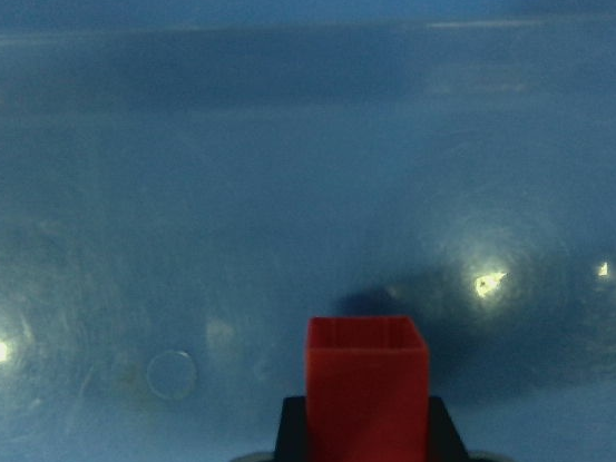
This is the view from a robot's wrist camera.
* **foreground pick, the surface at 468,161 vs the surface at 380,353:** The surface at 380,353.
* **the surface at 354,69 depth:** 0.16 metres.
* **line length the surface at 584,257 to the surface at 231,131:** 0.12 metres.
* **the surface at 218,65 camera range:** 0.16 metres.
